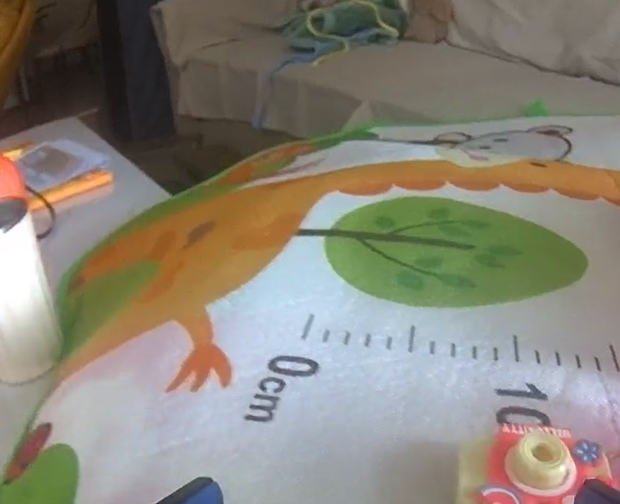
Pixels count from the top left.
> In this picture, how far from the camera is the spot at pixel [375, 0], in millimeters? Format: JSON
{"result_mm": 1584}
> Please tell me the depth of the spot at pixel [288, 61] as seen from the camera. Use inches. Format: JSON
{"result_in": 54.9}
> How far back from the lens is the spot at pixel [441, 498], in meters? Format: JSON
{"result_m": 0.173}
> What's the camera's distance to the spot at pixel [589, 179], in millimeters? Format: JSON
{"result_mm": 427}
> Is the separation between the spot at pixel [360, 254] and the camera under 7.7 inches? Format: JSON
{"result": false}
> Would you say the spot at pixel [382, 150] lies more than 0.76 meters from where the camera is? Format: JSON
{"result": false}
